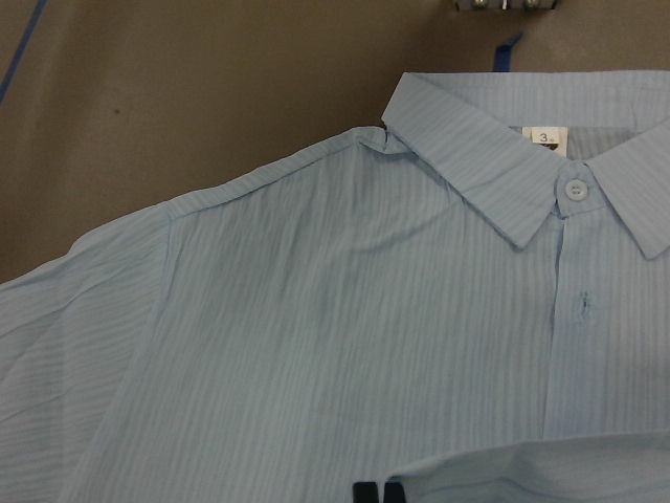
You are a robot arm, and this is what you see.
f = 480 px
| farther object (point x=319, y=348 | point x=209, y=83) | point x=209, y=83 |
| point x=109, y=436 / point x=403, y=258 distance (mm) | 202 |
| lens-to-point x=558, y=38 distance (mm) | 311 |
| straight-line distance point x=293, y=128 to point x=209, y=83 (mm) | 82 |
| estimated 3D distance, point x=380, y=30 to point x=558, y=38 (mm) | 118 |
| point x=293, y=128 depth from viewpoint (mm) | 332 |
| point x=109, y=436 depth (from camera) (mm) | 283 |
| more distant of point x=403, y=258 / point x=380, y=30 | point x=380, y=30 |
